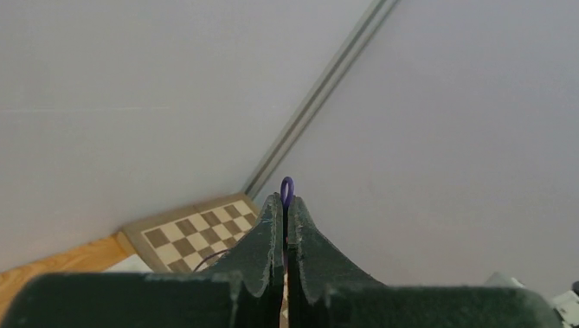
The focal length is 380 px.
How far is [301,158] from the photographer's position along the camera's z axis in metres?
0.77

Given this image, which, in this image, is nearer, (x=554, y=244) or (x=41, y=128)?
(x=41, y=128)

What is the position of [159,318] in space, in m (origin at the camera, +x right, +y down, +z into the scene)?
(-0.011, 0.013, 0.032)

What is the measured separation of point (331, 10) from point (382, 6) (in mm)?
123

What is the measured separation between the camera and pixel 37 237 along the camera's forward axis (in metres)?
0.43

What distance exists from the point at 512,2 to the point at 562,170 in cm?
26.7

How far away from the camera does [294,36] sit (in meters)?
0.53

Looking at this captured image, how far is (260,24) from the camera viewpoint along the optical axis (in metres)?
0.46

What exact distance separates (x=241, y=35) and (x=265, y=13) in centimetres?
4.0

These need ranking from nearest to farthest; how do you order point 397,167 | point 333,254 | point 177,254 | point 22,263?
point 333,254
point 22,263
point 177,254
point 397,167

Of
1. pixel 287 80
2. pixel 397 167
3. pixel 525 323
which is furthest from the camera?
pixel 397 167

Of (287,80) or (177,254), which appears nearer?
(177,254)

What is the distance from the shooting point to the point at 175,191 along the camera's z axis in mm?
603

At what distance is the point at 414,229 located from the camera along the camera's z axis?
2.243 feet

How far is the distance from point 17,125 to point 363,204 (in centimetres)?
56.5

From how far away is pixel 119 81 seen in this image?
358mm

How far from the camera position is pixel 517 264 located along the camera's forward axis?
2.011ft

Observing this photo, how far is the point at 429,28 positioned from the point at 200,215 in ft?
1.65

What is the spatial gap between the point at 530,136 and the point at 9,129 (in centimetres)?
66.6

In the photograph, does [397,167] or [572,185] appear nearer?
[572,185]

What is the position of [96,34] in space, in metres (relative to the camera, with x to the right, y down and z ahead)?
(-0.160, -0.107, 0.306)

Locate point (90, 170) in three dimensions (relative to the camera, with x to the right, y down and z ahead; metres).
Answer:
(-0.223, 0.007, 0.418)

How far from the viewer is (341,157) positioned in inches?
28.67
